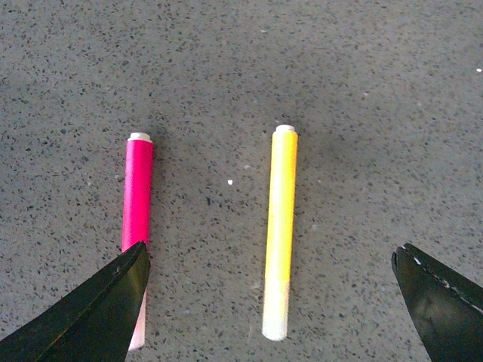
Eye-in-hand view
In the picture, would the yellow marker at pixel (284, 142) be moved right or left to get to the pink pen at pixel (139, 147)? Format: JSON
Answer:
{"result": "left"}
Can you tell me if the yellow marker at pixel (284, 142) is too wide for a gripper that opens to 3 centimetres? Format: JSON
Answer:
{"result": false}
